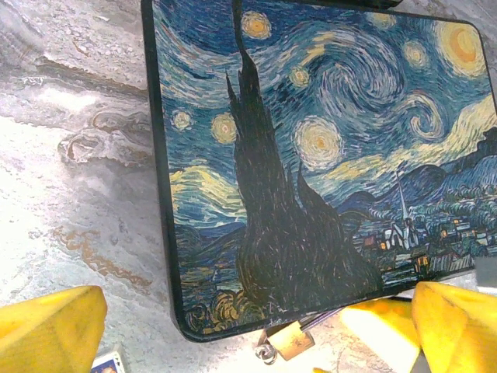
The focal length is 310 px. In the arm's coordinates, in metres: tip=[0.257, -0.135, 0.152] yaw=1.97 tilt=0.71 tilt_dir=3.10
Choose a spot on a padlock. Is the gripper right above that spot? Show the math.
Padlock: pixel (291, 340)
Going straight down, the gripper lands at: (218, 281)
Offset right in the image: about 0.071 m
Offset up in the image: about -0.051 m
Image right, in the arm's axes = (cos(yaw), sin(yaw)) = (cos(1.97), sin(1.97)) = (-0.389, 0.921)
Image up, in the arm's axes = (-sin(yaw), cos(yaw)) = (-0.921, -0.389)
Move = offset right * image right + offset up * image up = 0.071 * (-0.389, 0.921) + (-0.051) * (-0.921, -0.389) = (0.019, 0.085) m
New position = tip + move = (0.257, -0.135) + (0.019, 0.085) = (0.276, -0.050) m
Length of the move = sqrt(0.019^2 + 0.085^2) = 0.087 m
Lined up (within 0.02 m)? 0.087 >= 0.02, so no
